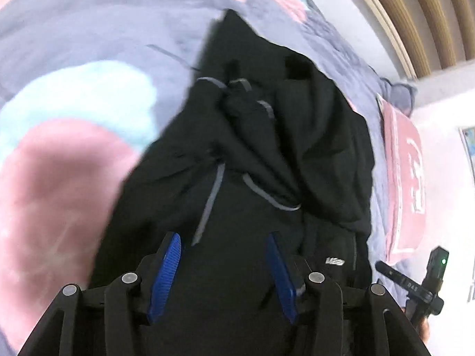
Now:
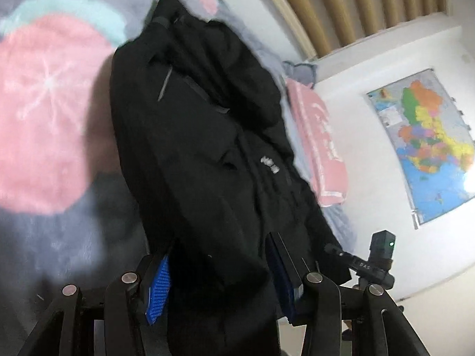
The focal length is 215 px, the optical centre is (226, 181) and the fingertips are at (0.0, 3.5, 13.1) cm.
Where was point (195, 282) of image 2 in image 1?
out of view
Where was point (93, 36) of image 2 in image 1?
[101, 144]
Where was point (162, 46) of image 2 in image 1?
[208, 144]
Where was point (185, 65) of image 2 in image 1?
[241, 165]
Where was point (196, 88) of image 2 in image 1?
[256, 189]
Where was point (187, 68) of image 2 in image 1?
[244, 168]
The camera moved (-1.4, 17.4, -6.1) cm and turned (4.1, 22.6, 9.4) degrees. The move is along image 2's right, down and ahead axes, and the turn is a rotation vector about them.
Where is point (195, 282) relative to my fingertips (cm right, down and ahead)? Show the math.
In image 1: out of view, so can't triangulate
Estimated depth ≈ 12.6 cm
Right of the camera ≈ -2.0 cm
Down from the camera ≈ 6.5 cm
Offset = (right, down, depth) - fingertips = (-2.0, 6.5, 12.6) - (0.0, 3.5, 13.1) = (-2.0, 3.0, -0.5) cm
Is that point where the fingertips would close? no
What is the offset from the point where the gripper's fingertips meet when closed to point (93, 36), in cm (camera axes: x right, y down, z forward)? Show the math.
In image 1: (101, 144)
Lens distortion: too large to triangulate
Estimated depth ≈ 17.6 cm
Right of the camera ≈ -15.9 cm
Down from the camera ≈ -17.4 cm
Offset = (right, down, depth) - fingertips = (-15.9, -17.4, 17.6) - (0.0, 3.5, 13.1) = (-15.9, -20.9, 4.5) cm
Is that point where the fingertips would close? no
